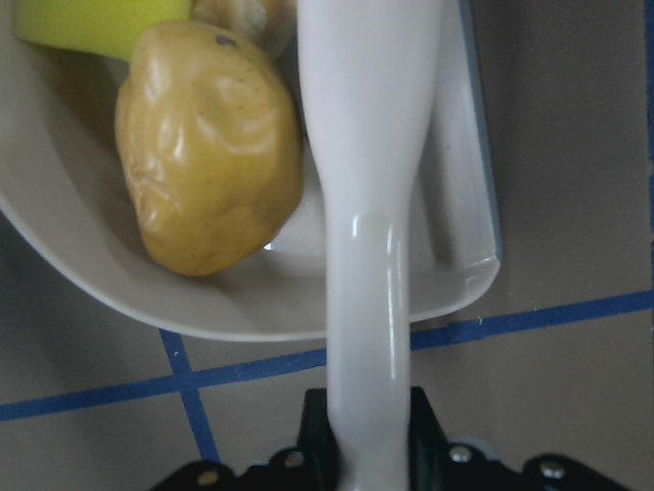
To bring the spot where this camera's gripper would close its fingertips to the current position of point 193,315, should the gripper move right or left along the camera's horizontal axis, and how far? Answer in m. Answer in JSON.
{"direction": "left", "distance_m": 0.064}

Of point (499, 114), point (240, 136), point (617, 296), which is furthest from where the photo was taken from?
point (617, 296)

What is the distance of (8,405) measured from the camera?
261 millimetres

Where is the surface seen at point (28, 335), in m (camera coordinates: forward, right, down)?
(0.247, -0.160, 0.049)

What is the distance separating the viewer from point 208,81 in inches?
5.37

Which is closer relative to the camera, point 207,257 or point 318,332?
point 207,257

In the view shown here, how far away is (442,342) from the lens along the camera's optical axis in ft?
0.779

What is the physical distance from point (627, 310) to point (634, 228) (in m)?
0.041

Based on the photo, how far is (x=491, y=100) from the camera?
20.5 cm

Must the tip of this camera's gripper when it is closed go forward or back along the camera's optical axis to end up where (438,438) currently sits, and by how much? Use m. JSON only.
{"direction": "back", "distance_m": 0.036}

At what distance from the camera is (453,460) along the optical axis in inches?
4.38

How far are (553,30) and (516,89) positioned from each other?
27 mm

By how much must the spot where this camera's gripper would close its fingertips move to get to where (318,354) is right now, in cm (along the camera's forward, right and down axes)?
(8.1, -1.8, -0.3)

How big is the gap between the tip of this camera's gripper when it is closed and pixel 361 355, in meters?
0.045

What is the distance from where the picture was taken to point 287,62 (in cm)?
17.0

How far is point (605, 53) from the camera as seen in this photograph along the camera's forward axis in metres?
0.198

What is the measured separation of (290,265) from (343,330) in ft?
0.250

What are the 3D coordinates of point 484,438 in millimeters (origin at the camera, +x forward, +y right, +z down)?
(253, 81, 105)

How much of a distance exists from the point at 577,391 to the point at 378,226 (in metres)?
0.183

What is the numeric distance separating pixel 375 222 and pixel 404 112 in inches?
1.19

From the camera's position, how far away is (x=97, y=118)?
0.625 feet

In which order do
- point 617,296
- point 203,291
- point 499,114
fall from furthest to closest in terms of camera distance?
point 617,296 → point 499,114 → point 203,291

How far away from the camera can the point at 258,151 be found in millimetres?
140

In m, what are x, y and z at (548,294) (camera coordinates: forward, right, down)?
(0.229, 0.104, 0.025)

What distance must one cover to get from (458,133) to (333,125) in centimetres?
9.8

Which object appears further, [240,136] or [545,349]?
[545,349]

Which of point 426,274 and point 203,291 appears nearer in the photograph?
point 203,291
